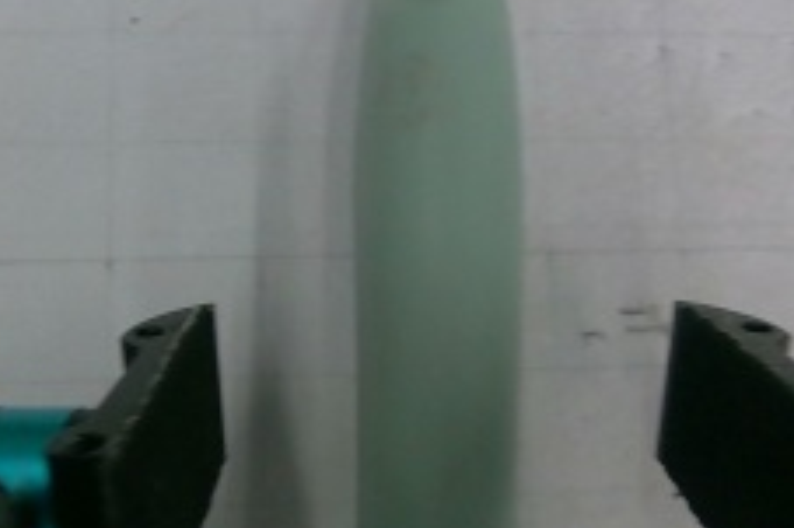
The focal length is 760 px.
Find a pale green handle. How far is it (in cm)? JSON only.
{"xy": [438, 190], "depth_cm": 10.2}
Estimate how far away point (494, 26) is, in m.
0.11
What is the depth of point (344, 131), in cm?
12.5
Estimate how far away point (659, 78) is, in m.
0.13
